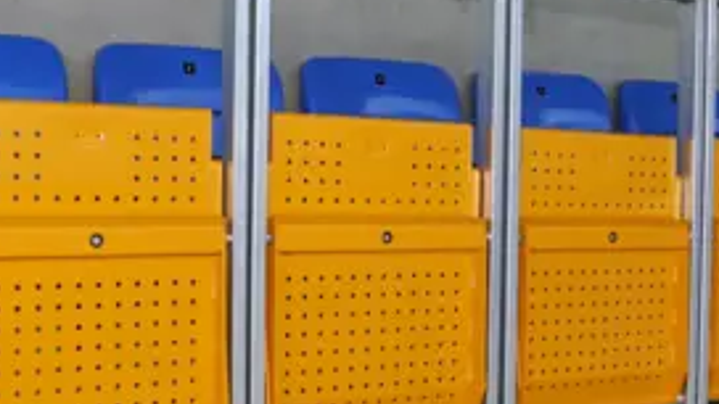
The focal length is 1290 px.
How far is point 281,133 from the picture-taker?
7.52 ft

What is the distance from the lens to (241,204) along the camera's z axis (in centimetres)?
221

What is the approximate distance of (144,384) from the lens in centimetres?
215

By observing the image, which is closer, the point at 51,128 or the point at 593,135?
the point at 51,128

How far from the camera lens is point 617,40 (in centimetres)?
448

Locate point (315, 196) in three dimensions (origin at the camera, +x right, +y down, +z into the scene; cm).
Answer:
(-8, -1, 232)

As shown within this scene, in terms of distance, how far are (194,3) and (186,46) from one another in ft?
0.49

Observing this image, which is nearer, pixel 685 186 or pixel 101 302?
pixel 101 302

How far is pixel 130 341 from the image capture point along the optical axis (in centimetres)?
214

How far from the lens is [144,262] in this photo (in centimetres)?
213

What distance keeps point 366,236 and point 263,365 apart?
12.0 inches

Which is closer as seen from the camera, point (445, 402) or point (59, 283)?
point (59, 283)

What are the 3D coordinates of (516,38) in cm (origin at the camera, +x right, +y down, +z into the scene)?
(31, -32, 252)

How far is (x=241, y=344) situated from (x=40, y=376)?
12.9 inches

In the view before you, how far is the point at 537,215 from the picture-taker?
2.60 metres

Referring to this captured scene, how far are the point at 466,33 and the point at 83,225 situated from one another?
7.46 ft

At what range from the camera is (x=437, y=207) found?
2.45 m

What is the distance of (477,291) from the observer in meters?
2.48

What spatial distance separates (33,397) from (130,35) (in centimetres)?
163

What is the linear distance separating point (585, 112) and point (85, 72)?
1.52m

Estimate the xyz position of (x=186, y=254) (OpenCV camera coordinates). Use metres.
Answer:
(-0.28, 0.09, 2.17)
